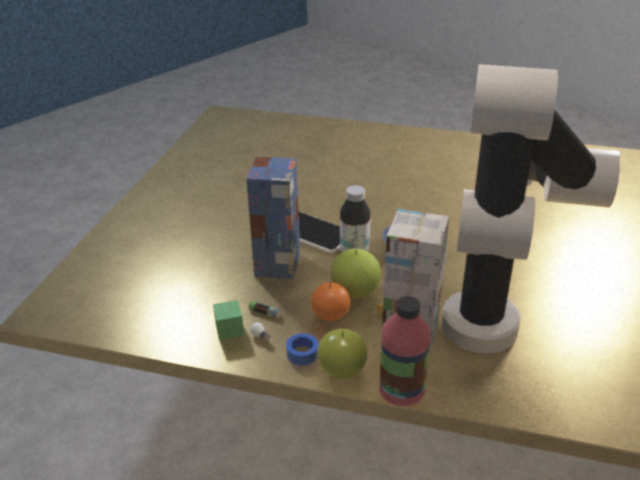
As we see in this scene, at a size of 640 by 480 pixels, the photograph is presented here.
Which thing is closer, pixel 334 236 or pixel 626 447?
pixel 626 447

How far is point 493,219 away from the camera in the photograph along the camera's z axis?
0.94m

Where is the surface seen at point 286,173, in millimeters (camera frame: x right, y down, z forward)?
(-52, -103, 1109)

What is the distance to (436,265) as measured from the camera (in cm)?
95.4

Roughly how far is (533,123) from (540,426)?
39.0 centimetres

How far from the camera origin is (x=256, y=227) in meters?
1.15

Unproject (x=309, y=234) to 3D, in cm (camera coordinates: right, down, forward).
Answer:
(-1.9, -1.0, 129.2)

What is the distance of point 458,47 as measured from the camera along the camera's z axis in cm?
357.9

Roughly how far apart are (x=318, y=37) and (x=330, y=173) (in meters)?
2.76

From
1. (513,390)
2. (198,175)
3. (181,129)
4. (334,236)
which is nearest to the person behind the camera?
(513,390)

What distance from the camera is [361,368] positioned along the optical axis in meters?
0.99

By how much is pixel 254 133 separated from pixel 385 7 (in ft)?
7.90

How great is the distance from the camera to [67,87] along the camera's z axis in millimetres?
3283

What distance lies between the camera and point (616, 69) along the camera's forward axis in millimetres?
3067

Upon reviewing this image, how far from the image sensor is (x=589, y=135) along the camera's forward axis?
3.01 meters

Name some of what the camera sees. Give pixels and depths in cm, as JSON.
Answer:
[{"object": "battery", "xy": [264, 309], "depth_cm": 111.6}, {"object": "box", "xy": [415, 264], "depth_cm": 96.3}]

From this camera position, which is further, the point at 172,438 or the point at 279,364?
the point at 172,438

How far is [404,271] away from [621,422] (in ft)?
1.12
